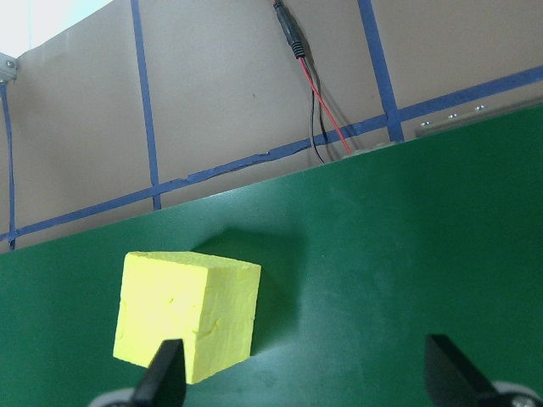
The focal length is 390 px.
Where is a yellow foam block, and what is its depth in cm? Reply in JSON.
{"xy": [193, 297], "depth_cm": 21.2}
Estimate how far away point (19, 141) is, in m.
0.511
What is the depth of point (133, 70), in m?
0.427
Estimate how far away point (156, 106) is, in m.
0.408
